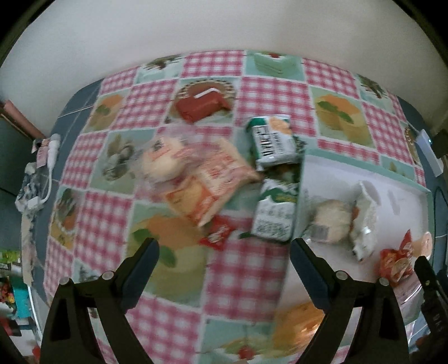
am i right that the orange-and-white crinkly biscuit packet at (207, 182) is further from camera than the point at (176, 90)
Return JSON.
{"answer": false}
i need the depth for the point at (129, 60)
I need it in centimetres. Return JSON.
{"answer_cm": 33.9}
Tell me how far it is between the orange-and-white crinkly biscuit packet at (207, 182) and the point at (129, 60). I need it in centimetres. Return JSON.
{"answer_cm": 48.5}
Verify: the point at (310, 244) has smaller depth from the camera than the point at (268, 169). Return JSON.
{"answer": true}
In this photo, does the point at (265, 107) lie less than 10 cm from the point the shot was taken from? Return JSON.
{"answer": false}
